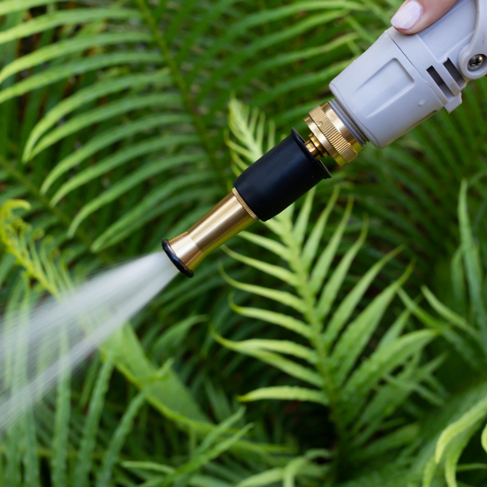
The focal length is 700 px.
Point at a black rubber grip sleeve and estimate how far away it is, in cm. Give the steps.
Position in the image: (280, 177)
Endpoints: (247, 203), (310, 154)
Size in pixels = √((310 − 247)² + (203 − 154)²) = 80 px
True size ≈ 4.0 cm
Depth = focal length × true size / size in pixels = 700 × 4.0 / 80 = 35.0 cm
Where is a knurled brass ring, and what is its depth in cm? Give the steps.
Position in the image: (332, 134)
Endpoints: (313, 108), (352, 159)
Size in pixels = √((352 − 313)² + (159 − 108)²) = 64 px
True size ≈ 3.2 cm
Depth = focal length × true size / size in pixels = 700 × 3.2 / 64 = 35.0 cm
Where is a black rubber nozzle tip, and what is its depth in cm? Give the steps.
Position in the image: (176, 259)
Endpoints: (162, 240), (190, 277)
Size in pixels = √((190 − 162)² + (277 − 240)²) = 46 px
True size ≈ 2.3 cm
Depth = focal length × true size / size in pixels = 700 × 2.3 / 46 = 35.0 cm
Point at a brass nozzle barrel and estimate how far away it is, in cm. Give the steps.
Position in the image: (209, 232)
Endpoints: (173, 262), (245, 203)
Size in pixels = √((245 − 173)² + (262 − 203)²) = 93 px
True size ≈ 4.7 cm
Depth = focal length × true size / size in pixels = 700 × 4.7 / 93 = 35.4 cm
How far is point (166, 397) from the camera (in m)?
0.52
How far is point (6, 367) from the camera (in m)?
0.48
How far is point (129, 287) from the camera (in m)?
0.47
